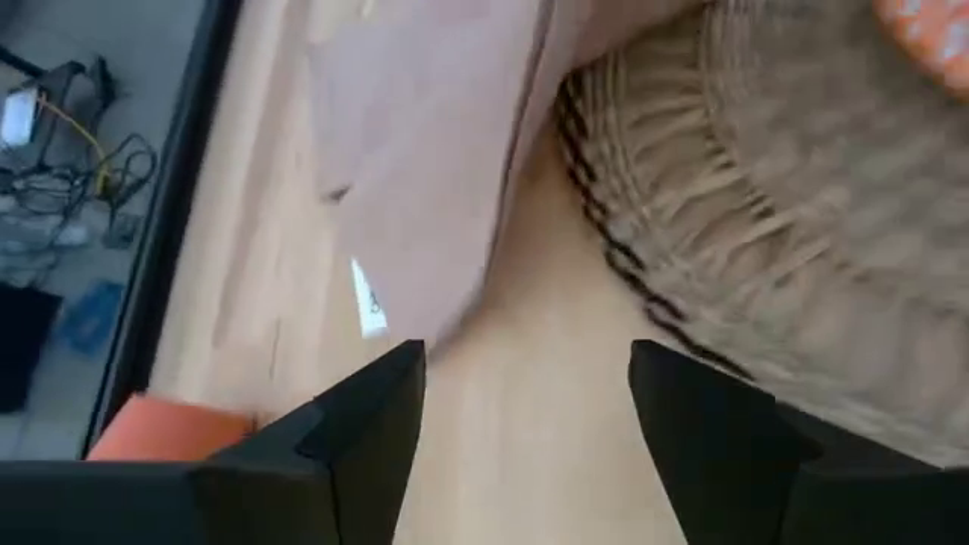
If you guide a person sharing the camera's view toward the woven placemat at (757, 258) by clock directions, with 12 straight ahead, is it closer to 3 o'clock or 9 o'clock? 3 o'clock.
Assuming x increases rightward, does the woven placemat at (757, 258) have a smaller x-coordinate than the image's centre pixel? No.
From the camera's view, to sweep the orange cup away from the gripper, do you sweep to the right? No.
Suppose someone pokes the orange cup so it slides right in the picture; does it go toward the centre or away from the centre of the frame? Toward the centre.
